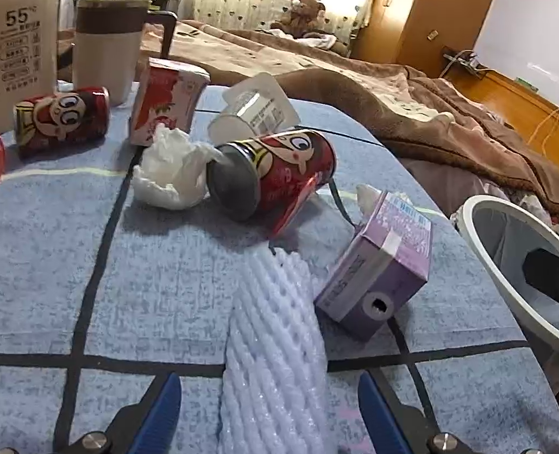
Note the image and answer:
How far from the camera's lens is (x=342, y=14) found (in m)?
2.299

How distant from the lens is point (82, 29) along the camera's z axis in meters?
0.267

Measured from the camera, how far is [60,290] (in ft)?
0.446

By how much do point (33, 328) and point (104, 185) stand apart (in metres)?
0.119

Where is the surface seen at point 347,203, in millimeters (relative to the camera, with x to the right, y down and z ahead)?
(54, -19, 266)

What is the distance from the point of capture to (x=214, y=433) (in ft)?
0.343

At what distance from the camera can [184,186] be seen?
19.6cm

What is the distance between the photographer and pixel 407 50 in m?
1.854

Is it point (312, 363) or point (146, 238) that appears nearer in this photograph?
point (312, 363)

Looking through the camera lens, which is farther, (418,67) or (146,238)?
(418,67)

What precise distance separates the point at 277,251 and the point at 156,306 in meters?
0.069

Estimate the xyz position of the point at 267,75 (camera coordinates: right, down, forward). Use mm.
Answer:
(-10, -135, 275)

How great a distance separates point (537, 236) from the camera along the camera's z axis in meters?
0.378

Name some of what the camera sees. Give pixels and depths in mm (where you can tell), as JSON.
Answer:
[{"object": "purple carton", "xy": [374, 278], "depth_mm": 140}, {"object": "clear cup", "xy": [254, 107]}, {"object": "red-white carton", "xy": [164, 101], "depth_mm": 243}, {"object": "crumpled tissue", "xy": [170, 175], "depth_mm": 191}, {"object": "white foam fruit net", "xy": [273, 327]}, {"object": "red cartoon can", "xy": [278, 175], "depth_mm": 201}]

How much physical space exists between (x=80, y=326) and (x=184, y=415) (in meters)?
0.063

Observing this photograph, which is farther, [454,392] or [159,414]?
[454,392]

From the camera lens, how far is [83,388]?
103mm

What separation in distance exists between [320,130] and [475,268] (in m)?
0.243
